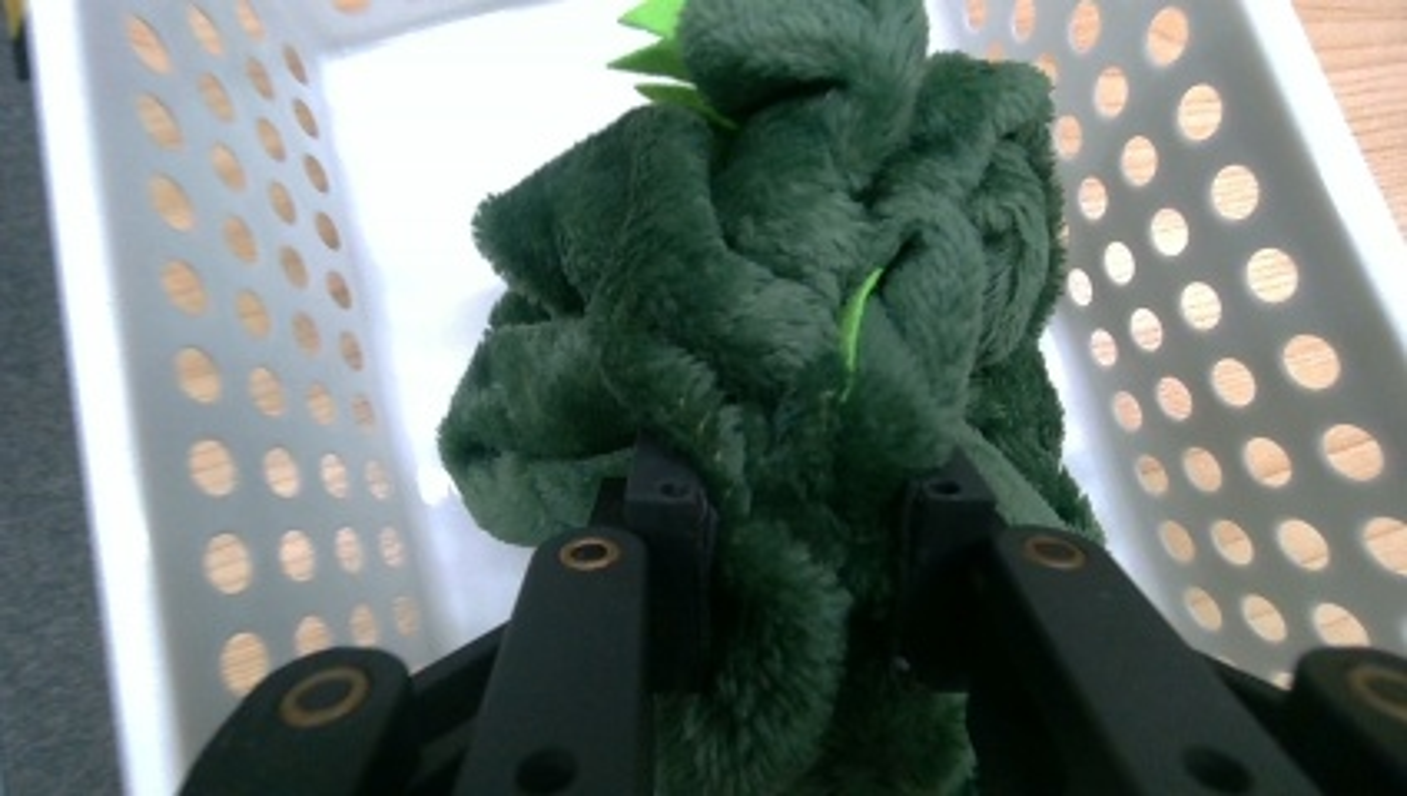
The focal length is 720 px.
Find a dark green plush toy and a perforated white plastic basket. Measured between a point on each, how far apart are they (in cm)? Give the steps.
Dark green plush toy: at (778, 257), depth ≈ 7.8 cm
Perforated white plastic basket: at (287, 140), depth ≈ 15.1 cm
Offset across the image ≈ 10.4 cm
Depth offset = 15.1 - 7.8 = 7.3 cm
Straight-line distance = sqrt(offset across the image^2 + depth offset^2) = sqrt(10.4^2 + 7.3^2) = 12.7 cm
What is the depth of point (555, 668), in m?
0.056
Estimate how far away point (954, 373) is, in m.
0.082
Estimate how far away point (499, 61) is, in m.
0.179
